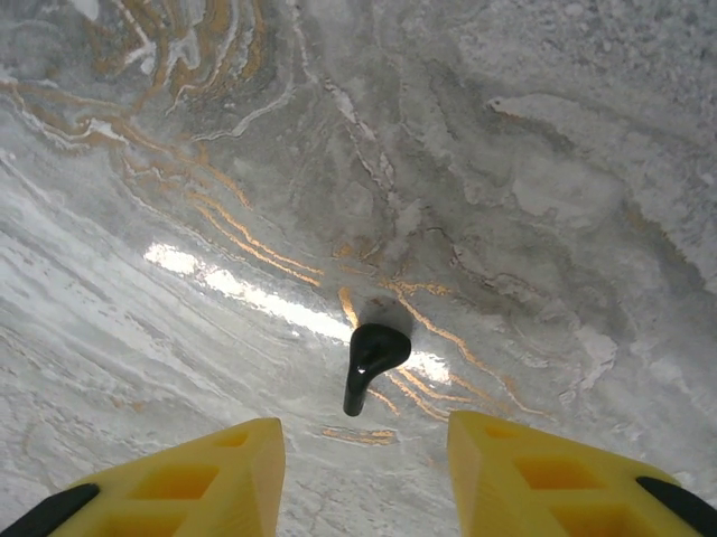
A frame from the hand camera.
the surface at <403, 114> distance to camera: 10.4cm
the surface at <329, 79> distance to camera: 10.4cm
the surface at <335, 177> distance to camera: 11.2cm
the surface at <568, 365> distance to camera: 11.8cm
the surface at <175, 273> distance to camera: 12.9cm
